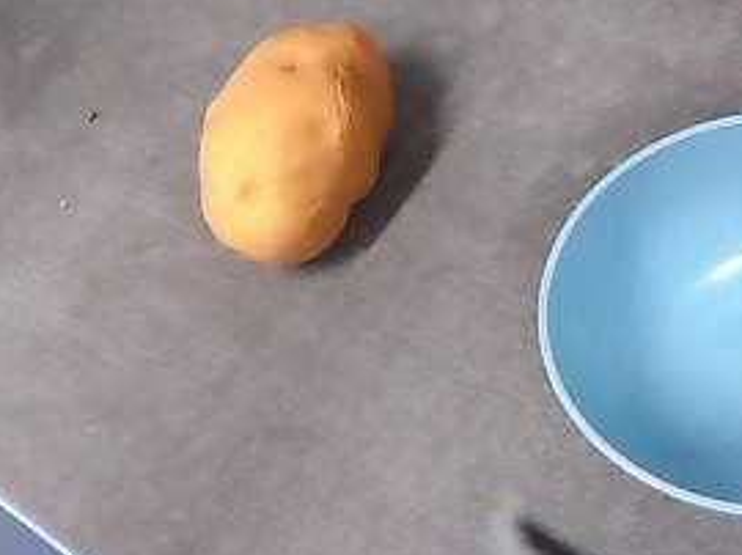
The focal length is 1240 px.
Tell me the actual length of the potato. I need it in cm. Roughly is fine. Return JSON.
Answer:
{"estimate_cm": 9}
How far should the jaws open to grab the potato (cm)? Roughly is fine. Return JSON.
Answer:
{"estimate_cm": 7}
